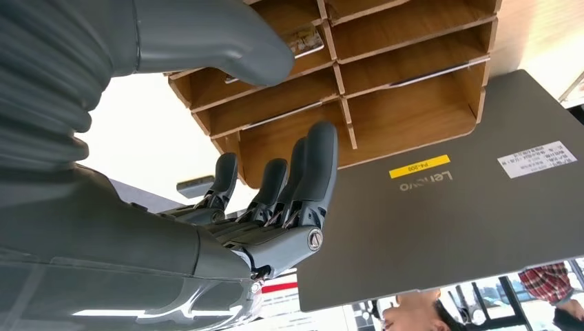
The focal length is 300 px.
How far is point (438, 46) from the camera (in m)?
0.209
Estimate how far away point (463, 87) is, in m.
0.241
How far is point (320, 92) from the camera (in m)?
0.212
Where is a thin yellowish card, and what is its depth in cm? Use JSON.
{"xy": [441, 160], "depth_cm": 36.9}
